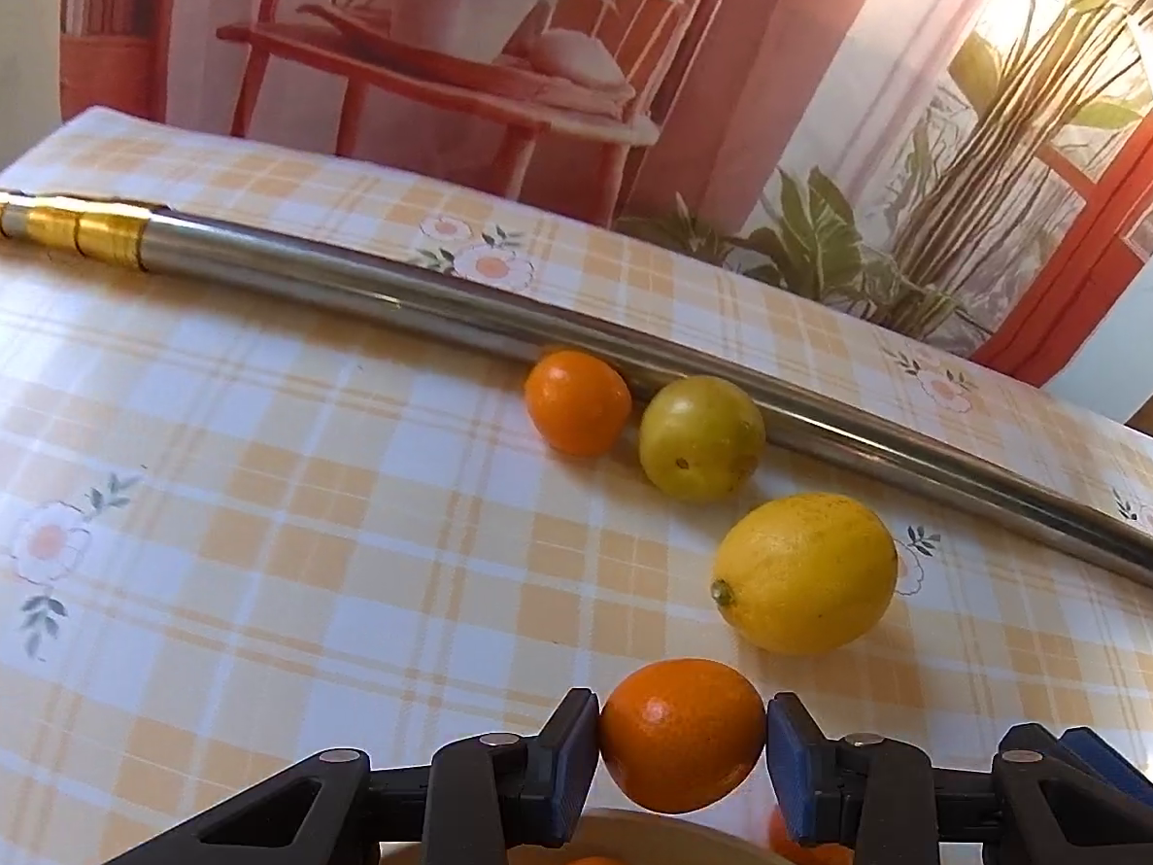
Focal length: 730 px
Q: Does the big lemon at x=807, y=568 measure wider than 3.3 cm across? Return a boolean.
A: True
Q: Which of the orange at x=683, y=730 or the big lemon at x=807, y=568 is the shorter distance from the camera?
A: The orange
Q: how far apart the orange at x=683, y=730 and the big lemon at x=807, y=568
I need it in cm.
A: Approximately 10.0 cm
